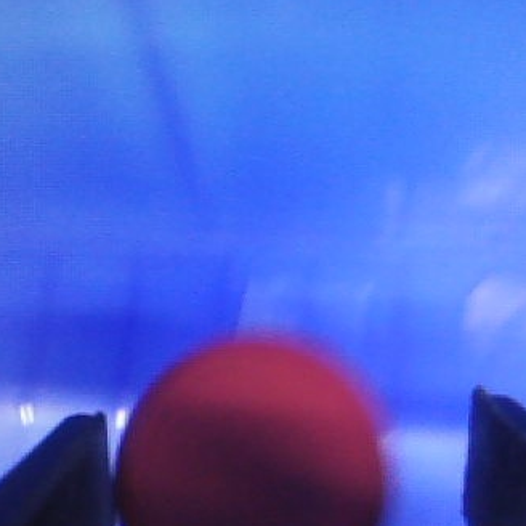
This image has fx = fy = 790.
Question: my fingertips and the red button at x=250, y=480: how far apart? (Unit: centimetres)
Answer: 1.0 cm

